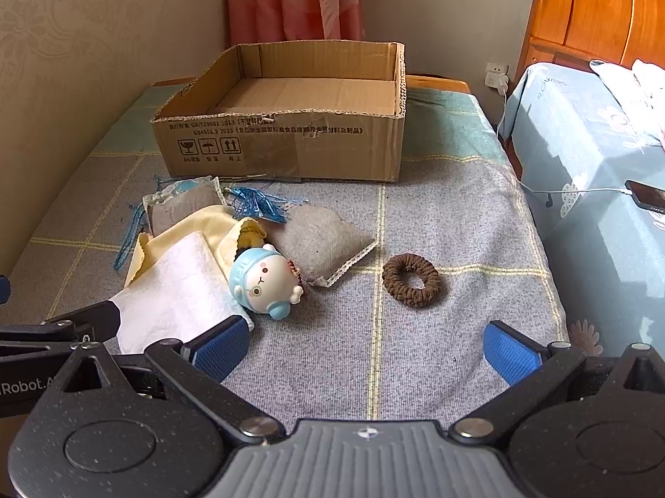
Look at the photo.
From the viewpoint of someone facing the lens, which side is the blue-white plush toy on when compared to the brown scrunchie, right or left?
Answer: right
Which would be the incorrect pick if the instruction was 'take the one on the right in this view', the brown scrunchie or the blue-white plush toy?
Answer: the blue-white plush toy
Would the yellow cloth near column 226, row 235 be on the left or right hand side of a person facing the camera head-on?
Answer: right
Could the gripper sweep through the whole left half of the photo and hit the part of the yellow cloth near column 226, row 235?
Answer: yes
